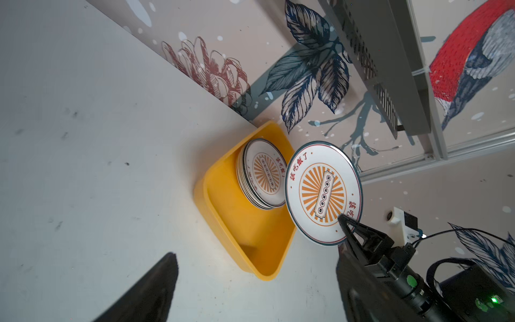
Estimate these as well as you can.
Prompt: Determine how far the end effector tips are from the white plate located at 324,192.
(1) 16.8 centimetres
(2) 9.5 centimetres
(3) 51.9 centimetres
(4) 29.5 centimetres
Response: (4) 29.5 centimetres

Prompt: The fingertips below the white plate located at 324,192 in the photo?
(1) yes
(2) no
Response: (1) yes

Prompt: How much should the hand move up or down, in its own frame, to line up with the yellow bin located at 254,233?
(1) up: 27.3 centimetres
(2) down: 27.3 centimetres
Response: (2) down: 27.3 centimetres

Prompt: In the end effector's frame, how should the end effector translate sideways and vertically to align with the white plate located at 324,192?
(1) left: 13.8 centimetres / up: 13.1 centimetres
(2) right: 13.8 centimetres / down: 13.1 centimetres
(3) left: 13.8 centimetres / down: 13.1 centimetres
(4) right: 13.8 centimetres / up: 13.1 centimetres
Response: (2) right: 13.8 centimetres / down: 13.1 centimetres

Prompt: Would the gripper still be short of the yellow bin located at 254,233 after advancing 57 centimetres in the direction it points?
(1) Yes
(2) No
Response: (2) No

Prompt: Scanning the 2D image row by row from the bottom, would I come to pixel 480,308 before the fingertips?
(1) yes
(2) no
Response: (1) yes

